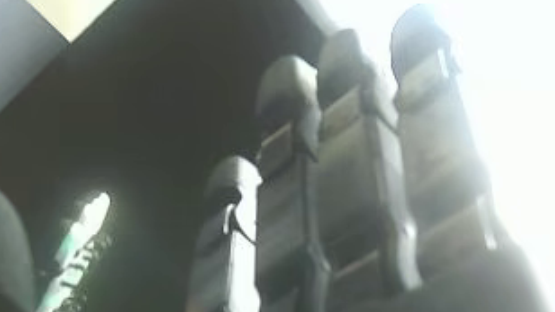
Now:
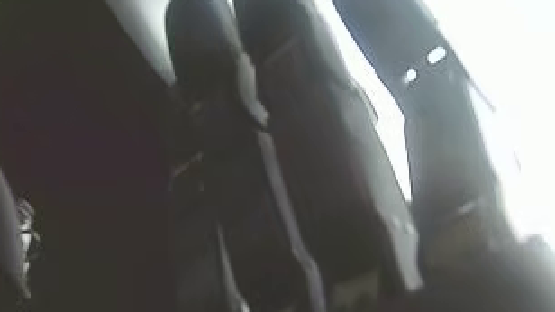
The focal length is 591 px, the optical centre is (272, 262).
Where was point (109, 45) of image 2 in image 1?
[267, 3]
